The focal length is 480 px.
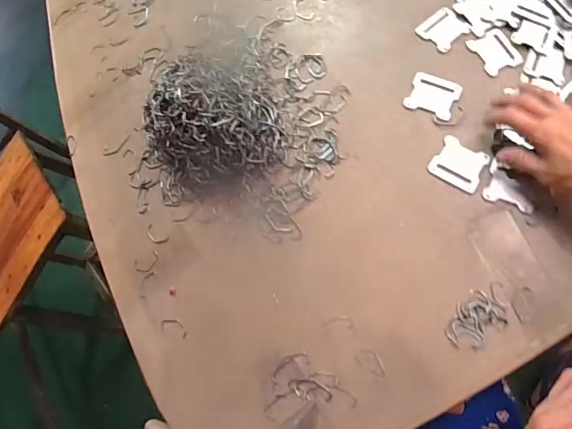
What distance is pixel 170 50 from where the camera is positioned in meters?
0.597

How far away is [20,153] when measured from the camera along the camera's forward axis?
0.872 meters

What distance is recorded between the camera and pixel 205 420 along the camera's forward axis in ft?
1.515

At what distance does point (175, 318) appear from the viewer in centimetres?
49.9

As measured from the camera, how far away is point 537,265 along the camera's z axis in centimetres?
40.0

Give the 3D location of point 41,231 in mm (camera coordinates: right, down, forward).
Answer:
(-460, 25, 814)

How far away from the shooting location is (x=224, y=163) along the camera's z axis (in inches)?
19.82

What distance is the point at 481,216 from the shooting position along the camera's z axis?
42.9cm

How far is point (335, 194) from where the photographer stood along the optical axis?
18.84 inches

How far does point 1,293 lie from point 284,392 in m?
0.665

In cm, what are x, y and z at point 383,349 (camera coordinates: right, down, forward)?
(8.7, 12.5, 42.8)

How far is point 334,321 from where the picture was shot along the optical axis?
44.8 cm

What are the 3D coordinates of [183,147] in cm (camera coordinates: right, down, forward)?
(-10.8, -6.8, 48.9)
